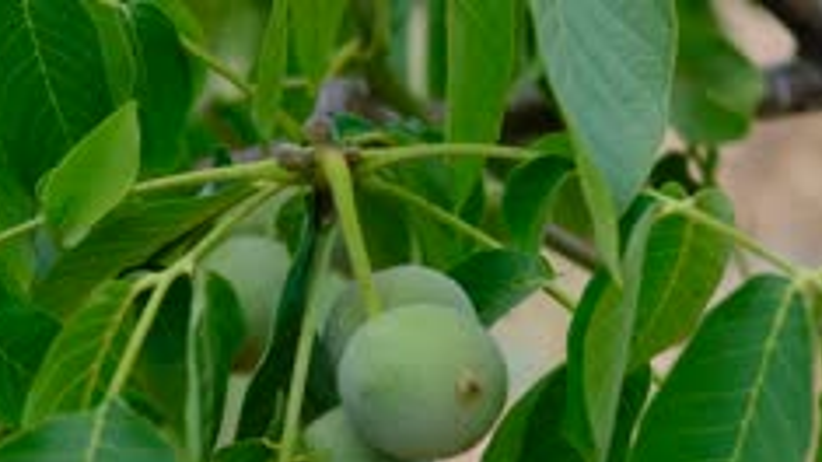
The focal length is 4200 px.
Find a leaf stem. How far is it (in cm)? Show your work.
Location: (442, 152)
Edge pixels: (358, 155), (540, 152)
Apparent size = sqrt((540 - 358)**2 + (155 - 152)**2) = 182 px
True size ~ 5.1 cm
Distance from the camera = focal length * true size / apparent size = 4200 * 5.1 / 182 = 117.7 cm
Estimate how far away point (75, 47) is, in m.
1.175
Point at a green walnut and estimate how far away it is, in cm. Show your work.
Location: (421, 383)
Edge pixels: (341, 383), (508, 383)
Apparent size = 508 - 341 = 167 px
True size ~ 4.4 cm
Distance from the camera = focal length * true size / apparent size = 4200 * 4.4 / 167 = 110.7 cm
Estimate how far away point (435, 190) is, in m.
1.260
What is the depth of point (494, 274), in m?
1.194
